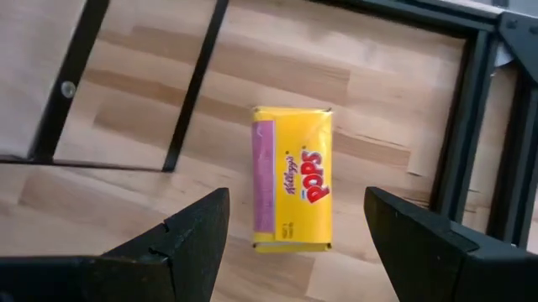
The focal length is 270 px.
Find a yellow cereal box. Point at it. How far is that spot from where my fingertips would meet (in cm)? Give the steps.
Where the fingertips would meet: at (300, 197), depth: about 10.9 cm
Yellow cereal box: at (292, 130), depth: about 12.8 cm
Ahead = object depth - fingertip depth = 12.8 - 10.9 = 1.9 cm
Right of the fingertips: about -0.2 cm
Down from the fingertips: about -2.8 cm
Total distance = sqrt(ahead^2 + right^2 + down^2) = sqrt(1.9^2 + (-0.2)^2 + (-2.8)^2) = 3.4 cm
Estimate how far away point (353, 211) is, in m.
0.254
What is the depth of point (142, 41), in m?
0.276
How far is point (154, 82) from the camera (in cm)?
27.1
